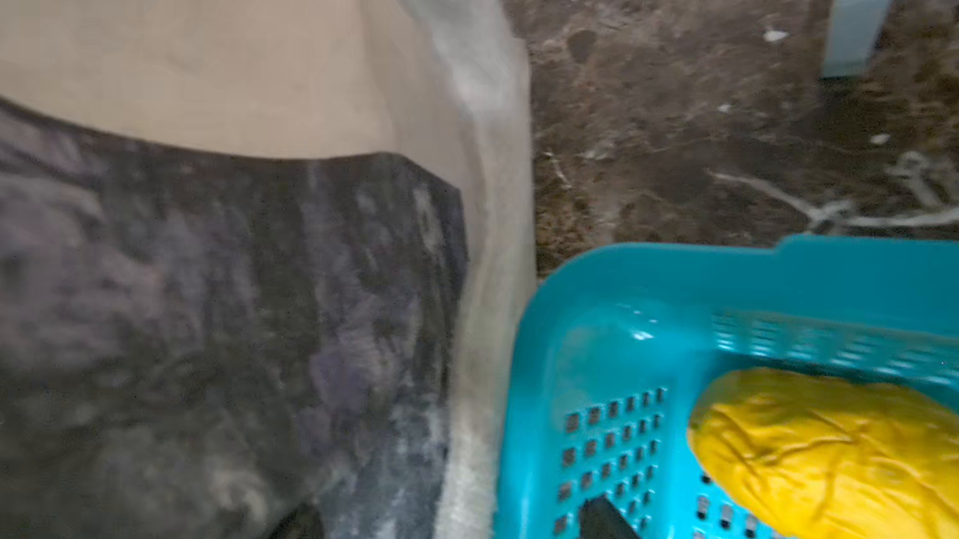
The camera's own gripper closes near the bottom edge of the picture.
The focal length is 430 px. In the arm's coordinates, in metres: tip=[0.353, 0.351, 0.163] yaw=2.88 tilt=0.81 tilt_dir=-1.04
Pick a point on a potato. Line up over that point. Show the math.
Potato: at (863, 469)
Going straight down, the gripper lands at: (530, 467)
Offset right in the picture: about 0.080 m
Offset up in the picture: about 0.000 m
Picture right, in the arm's axes = (cos(yaw), sin(yaw)) = (cos(2.88), sin(2.88)) = (-0.966, 0.259)
Picture up, in the arm's axes = (-sin(yaw), cos(yaw)) = (-0.259, -0.966)
Move = offset right * picture right + offset up * picture up = 0.080 * (-0.966, 0.259) + 0.000 * (-0.259, -0.966) = (-0.077, 0.021) m
Goal = tip + move = (0.353, 0.351) + (-0.077, 0.021) = (0.276, 0.372) m
Length of the move = sqrt((-0.077)^2 + 0.021^2) = 0.080 m
Lined up to begin with (within 0.02 m)? 0.080 >= 0.02, so no
